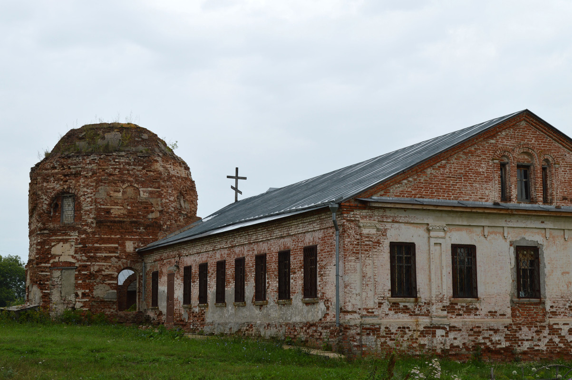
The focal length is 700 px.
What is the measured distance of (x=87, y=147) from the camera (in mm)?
29500

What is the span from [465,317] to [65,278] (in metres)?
17.7

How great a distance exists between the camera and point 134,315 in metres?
28.7

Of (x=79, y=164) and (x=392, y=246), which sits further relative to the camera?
(x=79, y=164)

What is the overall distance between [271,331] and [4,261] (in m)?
51.6

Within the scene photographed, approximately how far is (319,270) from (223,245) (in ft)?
19.4

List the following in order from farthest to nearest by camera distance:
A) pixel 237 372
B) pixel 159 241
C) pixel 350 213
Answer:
pixel 159 241
pixel 350 213
pixel 237 372

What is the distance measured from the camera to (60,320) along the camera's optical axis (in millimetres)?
27688

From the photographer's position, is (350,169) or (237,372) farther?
(350,169)

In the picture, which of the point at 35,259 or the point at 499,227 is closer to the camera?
the point at 499,227

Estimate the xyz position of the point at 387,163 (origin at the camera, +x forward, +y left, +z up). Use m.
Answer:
(19.77, -2.86, 0.74)

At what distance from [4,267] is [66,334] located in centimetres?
4545

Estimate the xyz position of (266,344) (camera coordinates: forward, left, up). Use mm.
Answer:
(17578, 488, -3861)

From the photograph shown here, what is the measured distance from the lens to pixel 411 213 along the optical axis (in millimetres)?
16438

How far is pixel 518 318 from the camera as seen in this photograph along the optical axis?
1697 cm

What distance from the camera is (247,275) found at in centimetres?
2023

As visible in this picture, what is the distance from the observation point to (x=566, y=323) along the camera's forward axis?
17.4m

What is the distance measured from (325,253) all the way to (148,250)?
43.3 feet

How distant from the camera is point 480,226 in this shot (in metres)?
17.0

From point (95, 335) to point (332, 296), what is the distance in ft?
30.9

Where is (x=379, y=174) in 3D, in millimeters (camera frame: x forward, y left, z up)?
(17750, -2367, 390)

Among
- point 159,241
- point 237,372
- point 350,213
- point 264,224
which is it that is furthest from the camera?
point 159,241

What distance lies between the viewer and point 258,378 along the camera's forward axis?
40.7ft
